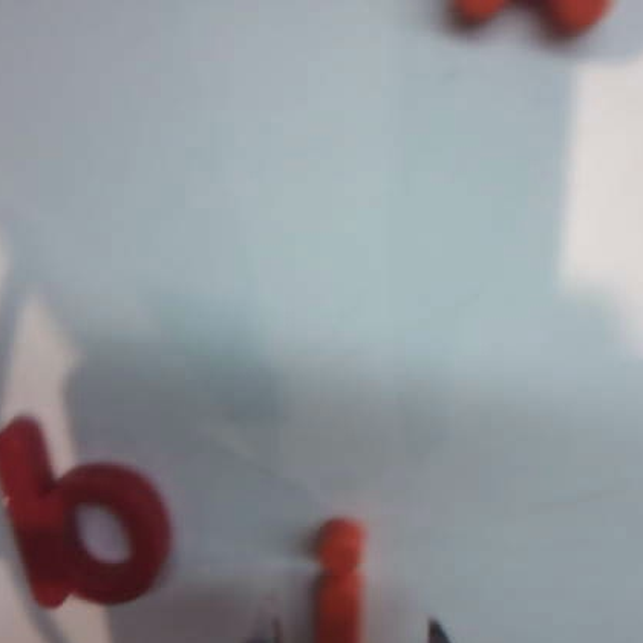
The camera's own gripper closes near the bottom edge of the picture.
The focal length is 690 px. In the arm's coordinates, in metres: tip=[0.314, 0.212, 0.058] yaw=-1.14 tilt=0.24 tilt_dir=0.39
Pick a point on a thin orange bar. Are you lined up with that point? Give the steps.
Thin orange bar: pixel (340, 605)
Spot straight below the gripper: (362, 544)
Error right in the image ≈ -0.004 m
Error up in the image ≈ -0.011 m
Image right, in the arm's axes = (cos(yaw), sin(yaw)) = (cos(-1.14), sin(-1.14)) = (0.418, -0.909)
Image up, in the arm's axes = (-sin(yaw), cos(yaw)) = (0.909, 0.418)
Move = error right · image right + error up · image up = -0.004 · (0.418, -0.909) + (-0.011) · (0.909, 0.418) = (-0.012, -0.001) m
Target = tip + move = (0.314, 0.212) + (-0.012, -0.001) = (0.302, 0.211) m
Distance to move = √((-0.012)² + (-0.001)²) = 0.012 m
Lined up (within 0.02 m)? 0.012 < 0.02, so yes
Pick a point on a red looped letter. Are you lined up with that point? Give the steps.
Red looped letter: pixel (77, 528)
Spot straight below the gripper: (362, 544)
Error right in the image ≈ -0.047 m
Error up in the image ≈ 0.003 m
Image right, in the arm's axes = (cos(yaw), sin(yaw)) = (cos(-1.14), sin(-1.14)) = (0.418, -0.909)
Image up, in the arm's axes = (-sin(yaw), cos(yaw)) = (0.909, 0.418)
Move = error right · image right + error up · image up = -0.047 · (0.418, -0.909) + 0.003 · (0.909, 0.418) = (-0.017, 0.044) m
Target = tip + move = (0.314, 0.212) + (-0.017, 0.044) = (0.297, 0.256) m
Distance to move = √((-0.017)² + 0.044²) = 0.047 m
Lined up (within 0.02 m)? 0.047 ≥ 0.02, so no
